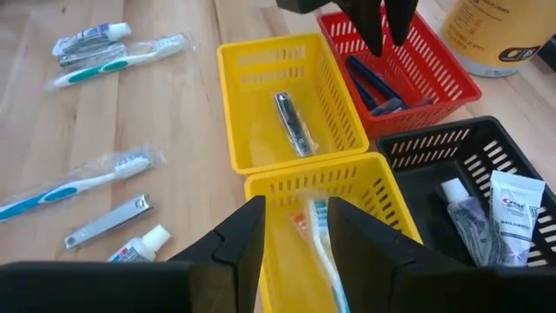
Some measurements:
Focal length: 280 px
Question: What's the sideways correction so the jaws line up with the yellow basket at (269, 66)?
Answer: left: 0.019 m

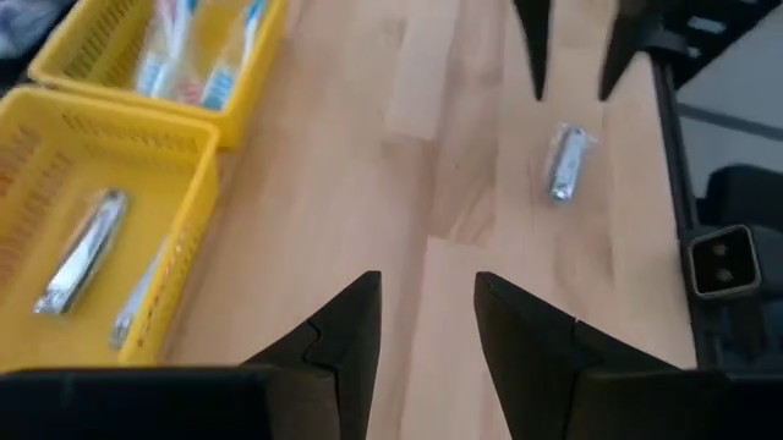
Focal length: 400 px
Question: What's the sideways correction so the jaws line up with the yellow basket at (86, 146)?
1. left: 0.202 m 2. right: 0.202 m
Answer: 1

